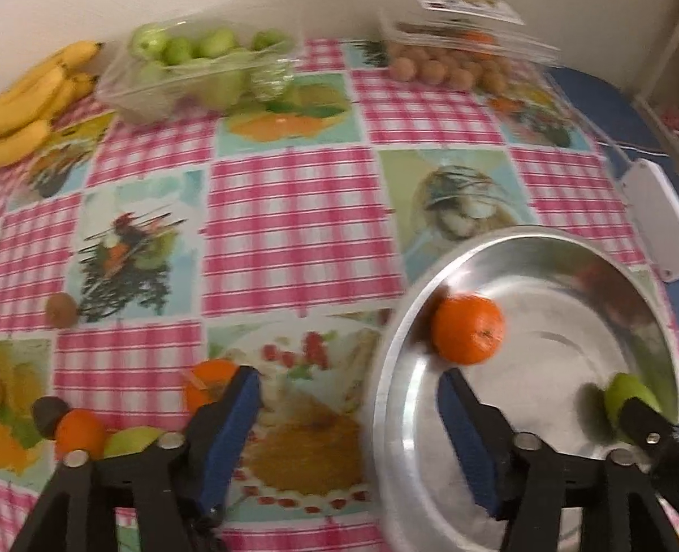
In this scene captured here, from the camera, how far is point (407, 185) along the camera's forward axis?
239 mm

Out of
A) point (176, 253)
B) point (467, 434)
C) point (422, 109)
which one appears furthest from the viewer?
point (422, 109)

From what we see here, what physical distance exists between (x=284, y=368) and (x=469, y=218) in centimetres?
15.9

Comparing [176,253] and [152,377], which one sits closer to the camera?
[152,377]

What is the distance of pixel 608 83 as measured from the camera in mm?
366

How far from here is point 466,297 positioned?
0.561 ft

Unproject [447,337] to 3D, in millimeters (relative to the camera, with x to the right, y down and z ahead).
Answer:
(56, 32, 171)

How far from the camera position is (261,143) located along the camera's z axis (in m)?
0.25

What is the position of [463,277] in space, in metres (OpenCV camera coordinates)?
(0.069, 0.001, 0.186)

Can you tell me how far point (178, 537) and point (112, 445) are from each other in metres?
0.13

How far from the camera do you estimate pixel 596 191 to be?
0.25 metres

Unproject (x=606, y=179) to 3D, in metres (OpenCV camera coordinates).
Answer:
(0.263, -0.096, 0.258)

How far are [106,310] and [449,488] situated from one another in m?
0.24

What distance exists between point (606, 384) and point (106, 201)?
15.74 inches

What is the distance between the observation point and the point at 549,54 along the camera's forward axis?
23.0cm

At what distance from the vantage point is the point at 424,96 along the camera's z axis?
28.9 cm

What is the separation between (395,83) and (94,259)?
30.7 cm

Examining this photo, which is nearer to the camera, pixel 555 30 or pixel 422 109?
pixel 422 109

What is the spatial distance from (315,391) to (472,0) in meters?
0.37

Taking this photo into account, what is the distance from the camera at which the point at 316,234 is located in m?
0.22

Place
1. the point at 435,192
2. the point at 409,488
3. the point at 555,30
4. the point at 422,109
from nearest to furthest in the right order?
the point at 409,488, the point at 435,192, the point at 422,109, the point at 555,30

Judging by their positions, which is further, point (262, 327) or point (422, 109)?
point (422, 109)

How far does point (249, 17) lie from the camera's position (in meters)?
0.30
